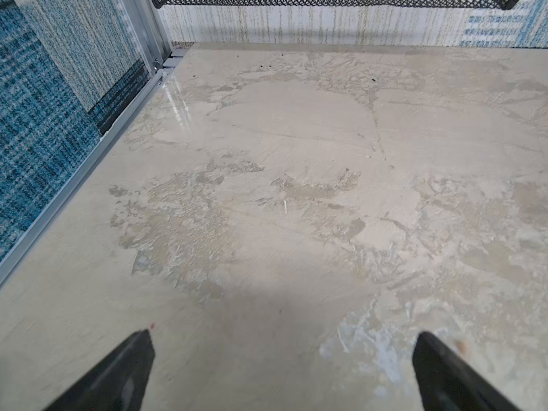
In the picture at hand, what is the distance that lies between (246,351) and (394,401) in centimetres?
8.1

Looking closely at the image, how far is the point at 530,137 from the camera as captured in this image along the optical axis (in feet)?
0.77

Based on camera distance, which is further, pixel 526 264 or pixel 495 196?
pixel 495 196

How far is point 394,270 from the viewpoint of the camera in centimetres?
17.8

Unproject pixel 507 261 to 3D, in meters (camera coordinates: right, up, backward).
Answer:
(0.153, -0.034, -0.174)

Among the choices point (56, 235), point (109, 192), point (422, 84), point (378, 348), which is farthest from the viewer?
point (422, 84)

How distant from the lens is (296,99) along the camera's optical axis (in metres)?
0.30

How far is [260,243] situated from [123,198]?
12.7 cm

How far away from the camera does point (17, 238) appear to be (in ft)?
0.92

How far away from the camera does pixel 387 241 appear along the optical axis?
190 mm

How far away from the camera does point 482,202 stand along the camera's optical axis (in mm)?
201

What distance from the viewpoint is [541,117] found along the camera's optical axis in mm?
247

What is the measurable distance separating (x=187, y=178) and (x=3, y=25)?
210 mm

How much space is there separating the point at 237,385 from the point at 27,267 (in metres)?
0.17

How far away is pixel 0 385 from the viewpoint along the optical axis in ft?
0.53

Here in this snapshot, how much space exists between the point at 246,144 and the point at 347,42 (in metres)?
0.24

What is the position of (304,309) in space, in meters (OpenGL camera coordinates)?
(0.019, -0.059, -0.170)

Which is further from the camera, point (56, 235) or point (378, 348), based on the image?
point (56, 235)

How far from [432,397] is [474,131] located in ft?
0.80

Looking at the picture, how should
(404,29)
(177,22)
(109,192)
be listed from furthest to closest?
(177,22), (404,29), (109,192)

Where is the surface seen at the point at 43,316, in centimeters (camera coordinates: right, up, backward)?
(-14.9, -6.6, -18.3)

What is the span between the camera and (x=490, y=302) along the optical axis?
16.2 cm

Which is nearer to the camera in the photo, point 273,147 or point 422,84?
point 273,147
